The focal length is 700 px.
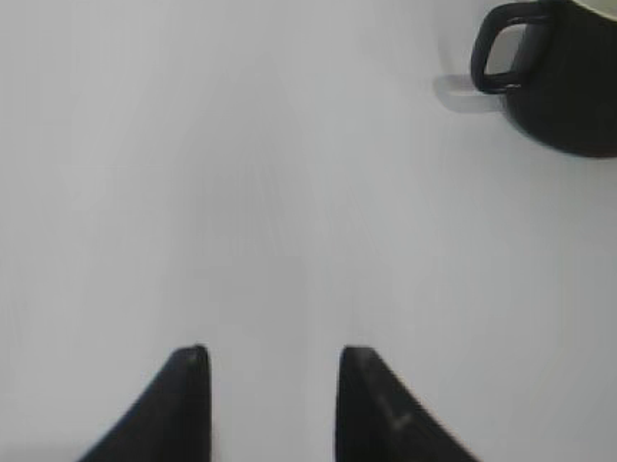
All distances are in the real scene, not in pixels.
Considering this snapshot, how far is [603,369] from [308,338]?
5.03 inches

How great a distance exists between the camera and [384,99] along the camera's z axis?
1.429 ft

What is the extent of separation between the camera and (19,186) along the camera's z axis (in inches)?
15.12

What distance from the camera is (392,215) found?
1.232ft

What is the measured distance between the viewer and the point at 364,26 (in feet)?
1.591

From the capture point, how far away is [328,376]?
31.4 cm

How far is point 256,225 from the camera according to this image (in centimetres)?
36.9

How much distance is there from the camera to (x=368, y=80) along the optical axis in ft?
1.469

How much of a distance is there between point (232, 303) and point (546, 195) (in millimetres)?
178

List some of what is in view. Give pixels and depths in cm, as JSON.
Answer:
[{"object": "black cup", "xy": [606, 47], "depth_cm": 34.4}]

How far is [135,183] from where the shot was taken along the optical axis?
0.386 m

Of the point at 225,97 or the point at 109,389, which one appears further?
the point at 225,97

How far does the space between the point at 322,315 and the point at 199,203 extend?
0.314ft

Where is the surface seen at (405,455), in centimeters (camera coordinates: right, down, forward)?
(1.1, 2.6, 8.5)

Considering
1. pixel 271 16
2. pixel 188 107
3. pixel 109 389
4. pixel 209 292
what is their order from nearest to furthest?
pixel 109 389 → pixel 209 292 → pixel 188 107 → pixel 271 16

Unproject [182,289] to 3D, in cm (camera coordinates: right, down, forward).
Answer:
(-6.2, 2.9, 34.2)

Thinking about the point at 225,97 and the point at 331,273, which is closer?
the point at 331,273

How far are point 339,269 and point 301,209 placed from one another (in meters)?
0.044
